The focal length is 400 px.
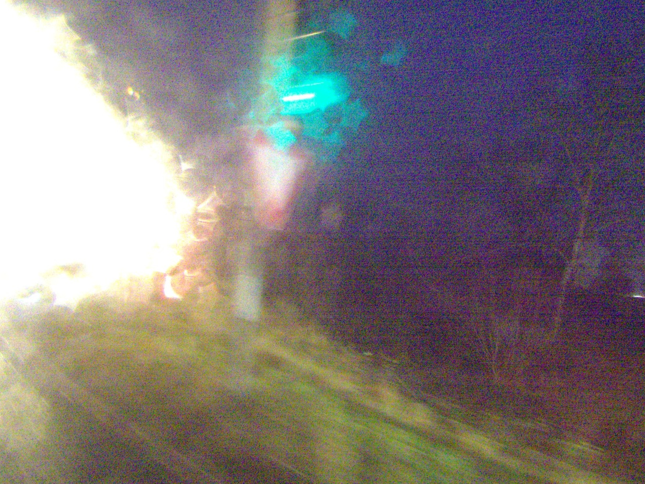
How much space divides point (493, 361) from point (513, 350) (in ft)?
3.51

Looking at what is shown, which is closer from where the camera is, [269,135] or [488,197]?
[269,135]

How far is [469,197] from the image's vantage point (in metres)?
32.9

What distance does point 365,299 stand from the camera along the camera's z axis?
25465 mm

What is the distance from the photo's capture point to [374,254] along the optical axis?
110 ft

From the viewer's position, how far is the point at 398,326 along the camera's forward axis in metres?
25.0

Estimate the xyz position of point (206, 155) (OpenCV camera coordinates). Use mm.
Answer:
(-945, -676, 3236)

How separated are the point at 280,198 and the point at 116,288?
6259 mm

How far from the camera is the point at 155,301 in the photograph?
7.57 m

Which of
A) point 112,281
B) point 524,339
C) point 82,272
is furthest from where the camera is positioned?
point 524,339

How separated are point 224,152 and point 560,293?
2261 cm

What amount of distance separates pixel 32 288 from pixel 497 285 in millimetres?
19097

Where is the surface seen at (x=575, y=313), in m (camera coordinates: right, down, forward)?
(13.51, 3.68, 21.33)

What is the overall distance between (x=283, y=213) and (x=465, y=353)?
18536 mm

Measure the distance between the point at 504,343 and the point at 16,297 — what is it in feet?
68.2

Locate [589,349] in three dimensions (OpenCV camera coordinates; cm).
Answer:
(1394, 540, 2087)

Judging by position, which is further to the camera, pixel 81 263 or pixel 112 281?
pixel 81 263

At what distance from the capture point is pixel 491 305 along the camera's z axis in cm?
1971

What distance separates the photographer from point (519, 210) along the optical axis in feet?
94.0

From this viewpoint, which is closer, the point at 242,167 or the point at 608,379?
the point at 242,167

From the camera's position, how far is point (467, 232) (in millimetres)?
36044

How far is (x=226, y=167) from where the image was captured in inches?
118

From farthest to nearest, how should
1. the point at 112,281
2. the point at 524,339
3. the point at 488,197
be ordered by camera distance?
the point at 488,197 → the point at 524,339 → the point at 112,281
